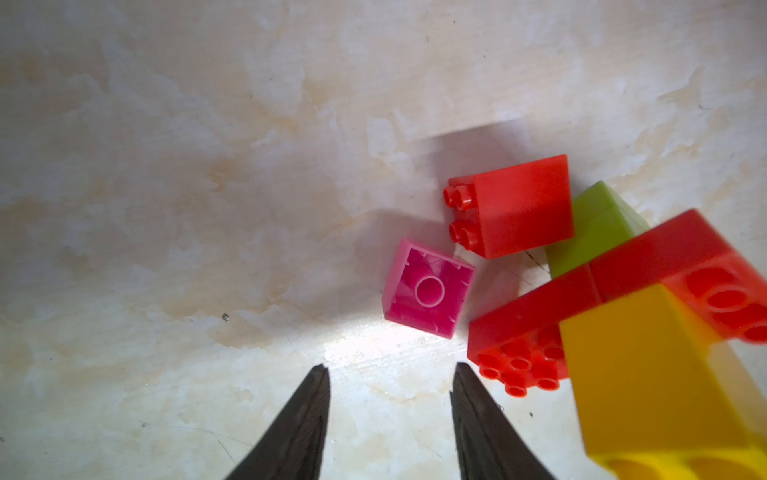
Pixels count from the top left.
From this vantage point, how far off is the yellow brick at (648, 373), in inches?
2.7 inches from the camera.
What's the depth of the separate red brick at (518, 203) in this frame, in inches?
4.2 inches or so.
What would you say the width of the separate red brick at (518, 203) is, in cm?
It's about 3.2 centimeters across.
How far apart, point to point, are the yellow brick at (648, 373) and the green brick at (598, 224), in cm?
About 5.8 centimeters apart.
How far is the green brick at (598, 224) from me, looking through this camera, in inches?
About 4.3 inches.
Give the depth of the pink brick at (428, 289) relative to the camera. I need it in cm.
Somewhere near 11.6 centimeters.
